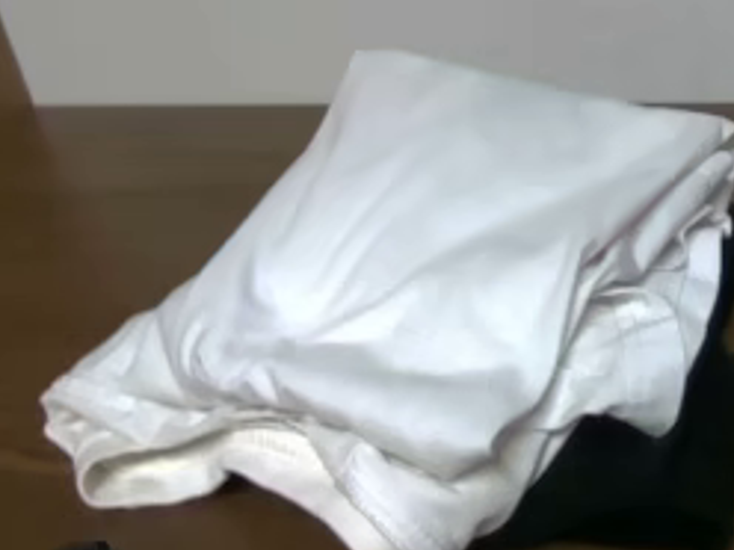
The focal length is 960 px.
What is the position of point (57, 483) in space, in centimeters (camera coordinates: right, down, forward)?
(-11.0, 7.7, 39.2)

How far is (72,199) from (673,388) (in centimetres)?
42.2

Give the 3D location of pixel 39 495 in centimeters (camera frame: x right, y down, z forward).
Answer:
(-11.5, 8.0, 38.7)

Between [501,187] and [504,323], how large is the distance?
64 millimetres

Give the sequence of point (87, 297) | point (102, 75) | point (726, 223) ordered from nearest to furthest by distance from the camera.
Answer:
point (726, 223), point (87, 297), point (102, 75)

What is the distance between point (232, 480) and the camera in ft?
1.217

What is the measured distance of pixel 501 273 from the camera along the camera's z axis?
308 millimetres

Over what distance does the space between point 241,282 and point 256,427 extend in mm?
49

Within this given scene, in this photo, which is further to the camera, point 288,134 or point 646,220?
point 288,134

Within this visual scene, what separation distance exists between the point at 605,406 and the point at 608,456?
16mm

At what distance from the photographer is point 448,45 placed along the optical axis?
617mm

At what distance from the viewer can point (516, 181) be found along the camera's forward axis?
34.1 cm

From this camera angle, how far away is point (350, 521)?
0.291 meters

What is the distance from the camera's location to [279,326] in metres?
0.320

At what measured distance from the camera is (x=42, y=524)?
374 mm

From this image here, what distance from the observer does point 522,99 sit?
1.242ft

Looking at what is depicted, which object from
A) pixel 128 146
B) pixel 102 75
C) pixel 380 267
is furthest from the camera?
pixel 102 75

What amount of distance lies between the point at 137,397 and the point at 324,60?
0.358 m

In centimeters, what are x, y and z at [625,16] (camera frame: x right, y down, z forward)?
(15.6, -15.8, 56.3)

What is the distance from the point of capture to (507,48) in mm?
603

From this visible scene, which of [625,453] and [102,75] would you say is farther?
[102,75]

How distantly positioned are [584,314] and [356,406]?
0.079 metres

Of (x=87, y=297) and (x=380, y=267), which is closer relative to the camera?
(x=380, y=267)
